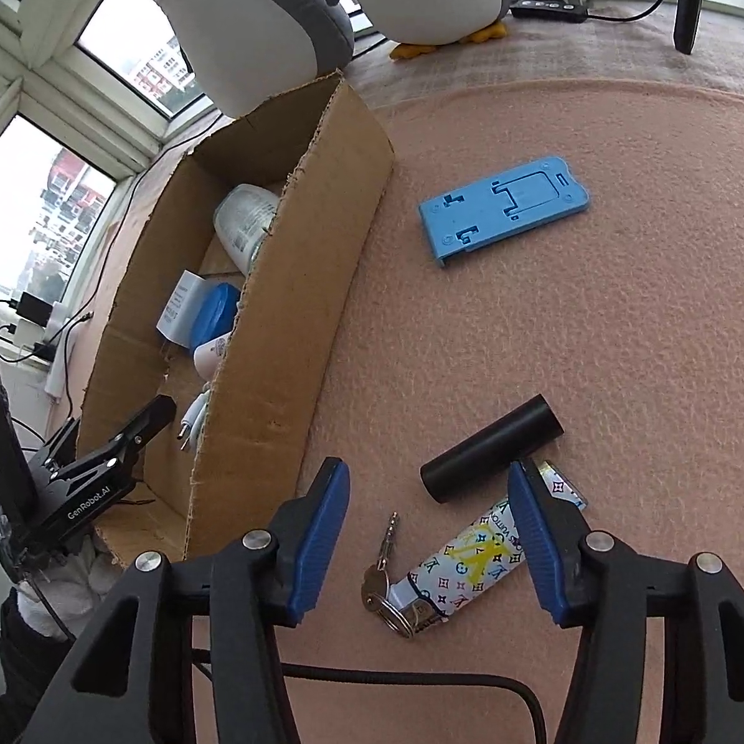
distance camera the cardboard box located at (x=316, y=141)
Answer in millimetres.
Maybe 136 millimetres.
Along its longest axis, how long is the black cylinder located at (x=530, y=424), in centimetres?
Maybe 5.1 centimetres.
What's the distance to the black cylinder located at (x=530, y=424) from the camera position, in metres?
The camera is 0.124 metres from the black cylinder located at (x=530, y=424).
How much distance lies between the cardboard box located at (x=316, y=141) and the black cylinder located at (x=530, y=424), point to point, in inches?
Straight line: 5.5 inches.
